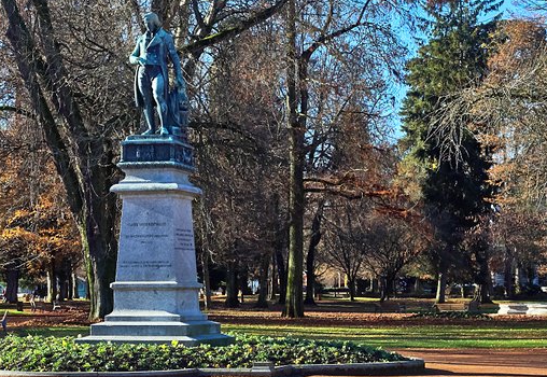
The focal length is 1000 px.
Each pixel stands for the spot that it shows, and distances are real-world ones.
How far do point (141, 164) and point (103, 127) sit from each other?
8.57m

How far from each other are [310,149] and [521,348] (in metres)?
15.1

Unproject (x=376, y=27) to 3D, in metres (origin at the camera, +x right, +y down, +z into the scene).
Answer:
(2.88, -4.50, 27.88)

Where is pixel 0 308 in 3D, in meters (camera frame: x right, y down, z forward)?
(-15.12, 6.65, 55.22)

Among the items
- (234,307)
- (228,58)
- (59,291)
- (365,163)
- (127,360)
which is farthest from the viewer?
(59,291)

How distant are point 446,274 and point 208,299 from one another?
55.1ft

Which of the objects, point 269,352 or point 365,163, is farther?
point 365,163

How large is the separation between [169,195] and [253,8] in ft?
34.7

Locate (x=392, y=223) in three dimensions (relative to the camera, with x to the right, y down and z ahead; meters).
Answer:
(7.09, 2.08, 59.52)

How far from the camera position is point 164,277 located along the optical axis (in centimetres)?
1593

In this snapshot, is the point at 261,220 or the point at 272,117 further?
the point at 261,220

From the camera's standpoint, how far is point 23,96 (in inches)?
1054

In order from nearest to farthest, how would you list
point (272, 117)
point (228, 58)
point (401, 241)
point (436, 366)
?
point (436, 366) → point (228, 58) → point (272, 117) → point (401, 241)

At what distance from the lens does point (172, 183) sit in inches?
634

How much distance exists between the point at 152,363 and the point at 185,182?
3.47m

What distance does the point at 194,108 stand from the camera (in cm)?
2599

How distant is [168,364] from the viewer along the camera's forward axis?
14.5 metres

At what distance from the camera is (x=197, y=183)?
27282mm

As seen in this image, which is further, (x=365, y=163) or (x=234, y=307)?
(x=234, y=307)

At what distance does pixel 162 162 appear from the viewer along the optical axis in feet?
53.4

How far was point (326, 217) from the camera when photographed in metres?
51.9

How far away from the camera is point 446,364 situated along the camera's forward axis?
17716 mm

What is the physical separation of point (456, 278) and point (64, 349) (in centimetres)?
4998
